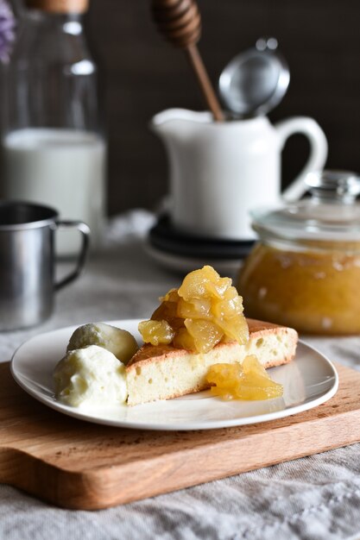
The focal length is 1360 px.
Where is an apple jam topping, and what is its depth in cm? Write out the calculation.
Pixel: (198, 314)
Edges: (140, 332), (242, 300)
Span in pixels = √((242 − 140)² + (332 − 300)²) = 107 px
Real span ≈ 6.5 cm
Distance from the camera = focal length × real span ÷ span in pixels = 1360 × 6.5 ÷ 107 = 82.6 cm
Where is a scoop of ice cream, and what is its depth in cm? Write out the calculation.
Pixel: (91, 378)
Edges: (53, 375), (125, 380)
Span in pixels = √((125 − 53)² + (380 − 375)²) = 72 px
Real span ≈ 4.1 cm
Distance from the camera = focal length × real span ÷ span in pixels = 1360 × 4.1 ÷ 72 = 77.4 cm
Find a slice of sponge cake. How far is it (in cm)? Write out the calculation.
Pixel: (193, 366)
Edges: (128, 383), (297, 335)
Span in pixels = √((297 − 128)² + (383 − 335)²) = 176 px
Real span ≈ 10.6 cm
Distance from the camera = focal length × real span ÷ span in pixels = 1360 × 10.6 ÷ 176 = 81.9 cm
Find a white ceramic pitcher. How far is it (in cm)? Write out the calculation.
Pixel: (230, 169)
Edges: (169, 181), (326, 148)
Span in pixels = √((326 − 169)² + (181 − 148)²) = 160 px
Real span ≈ 13.9 cm
Distance from the camera = focal length × real span ÷ span in pixels = 1360 × 13.9 ÷ 160 = 118.2 cm
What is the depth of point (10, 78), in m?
1.235
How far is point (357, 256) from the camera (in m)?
1.004
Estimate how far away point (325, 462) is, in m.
0.796
